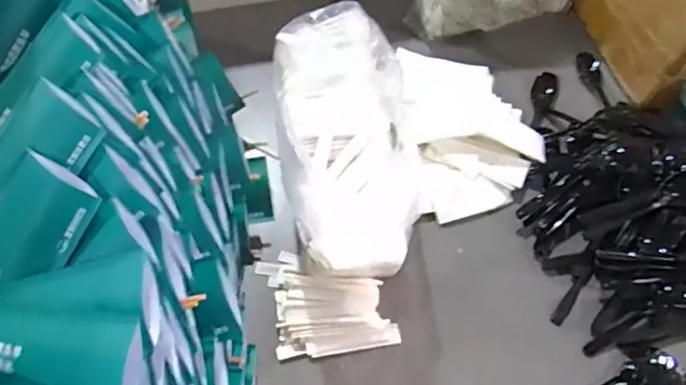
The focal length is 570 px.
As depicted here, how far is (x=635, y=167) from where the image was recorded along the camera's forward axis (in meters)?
0.637

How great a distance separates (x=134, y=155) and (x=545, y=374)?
449mm

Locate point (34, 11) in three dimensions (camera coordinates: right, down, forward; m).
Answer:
(-0.307, -0.181, 0.558)

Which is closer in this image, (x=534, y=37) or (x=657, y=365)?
(x=657, y=365)

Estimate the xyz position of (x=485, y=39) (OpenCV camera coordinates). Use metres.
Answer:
(0.200, -0.216, 0.801)

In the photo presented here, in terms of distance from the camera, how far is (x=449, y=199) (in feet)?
2.174

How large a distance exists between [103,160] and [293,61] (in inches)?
8.69

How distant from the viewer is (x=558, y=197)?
0.655 m

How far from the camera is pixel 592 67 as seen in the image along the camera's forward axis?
2.540 feet

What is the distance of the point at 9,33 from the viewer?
55.8 centimetres

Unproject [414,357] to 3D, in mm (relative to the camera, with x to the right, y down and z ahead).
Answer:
(73, 169, 582)

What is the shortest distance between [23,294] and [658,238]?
61.7cm

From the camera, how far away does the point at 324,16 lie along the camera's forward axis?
24.77 inches

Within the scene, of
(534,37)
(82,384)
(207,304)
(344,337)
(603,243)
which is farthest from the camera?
(534,37)

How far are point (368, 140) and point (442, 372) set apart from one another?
0.249 meters

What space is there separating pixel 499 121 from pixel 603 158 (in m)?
0.126

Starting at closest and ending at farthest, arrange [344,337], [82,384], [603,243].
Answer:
[82,384]
[344,337]
[603,243]

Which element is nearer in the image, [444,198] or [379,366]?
[379,366]

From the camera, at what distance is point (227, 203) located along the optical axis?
0.583m

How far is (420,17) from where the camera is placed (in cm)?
78.6

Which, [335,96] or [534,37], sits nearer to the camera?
[335,96]

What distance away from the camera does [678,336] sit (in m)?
0.603

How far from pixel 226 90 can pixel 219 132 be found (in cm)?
8.9
